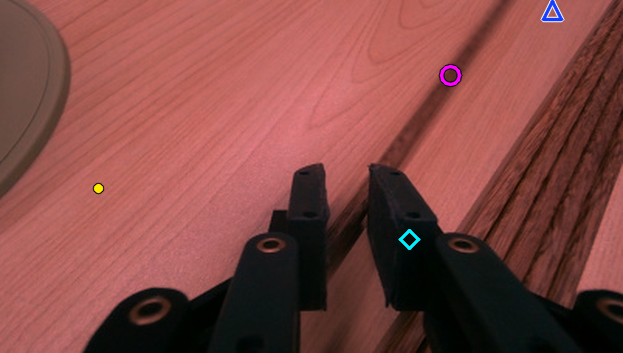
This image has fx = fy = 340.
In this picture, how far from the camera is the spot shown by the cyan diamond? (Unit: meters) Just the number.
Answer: 0.073
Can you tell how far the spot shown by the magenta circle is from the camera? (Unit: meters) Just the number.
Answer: 0.147
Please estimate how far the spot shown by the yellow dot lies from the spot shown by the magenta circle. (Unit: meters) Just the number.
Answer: 0.147
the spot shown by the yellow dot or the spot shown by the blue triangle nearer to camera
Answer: spot shown by the yellow dot
